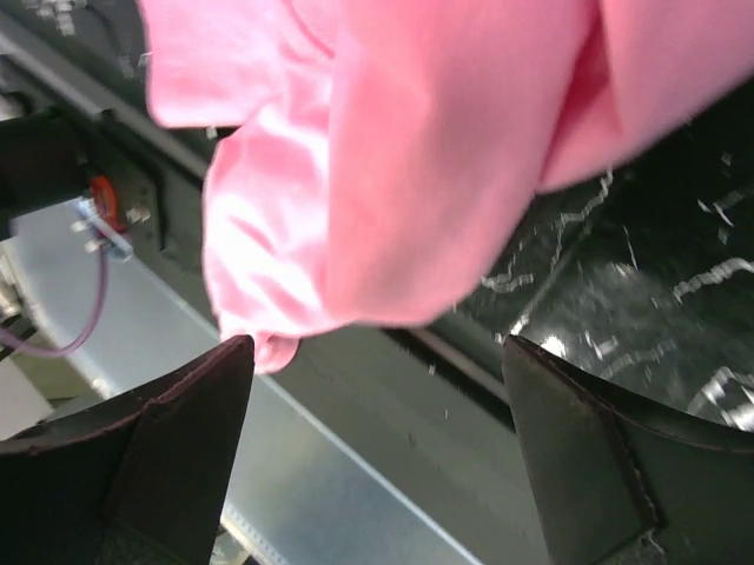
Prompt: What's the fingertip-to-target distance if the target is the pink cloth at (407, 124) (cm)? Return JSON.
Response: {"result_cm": 7.2}

